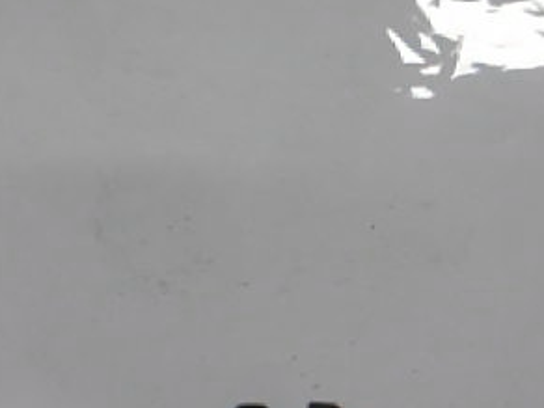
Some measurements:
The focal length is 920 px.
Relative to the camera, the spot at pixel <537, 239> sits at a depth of 165 mm.
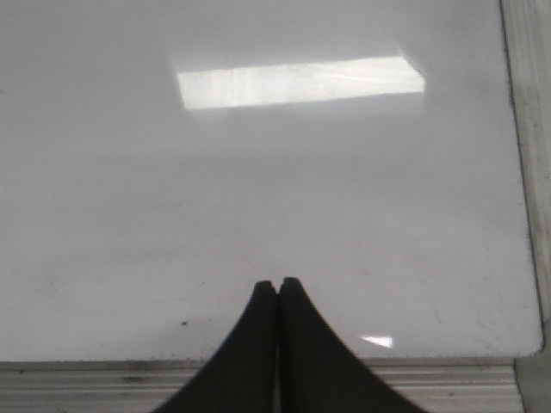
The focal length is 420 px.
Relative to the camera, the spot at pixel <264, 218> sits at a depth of 154 mm.
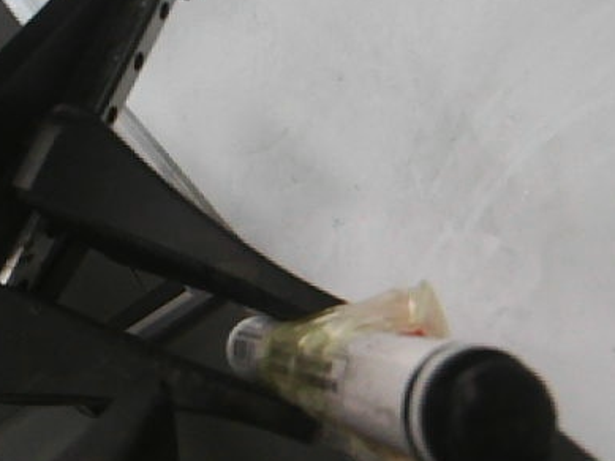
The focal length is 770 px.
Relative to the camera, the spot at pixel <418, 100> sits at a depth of 273 mm.
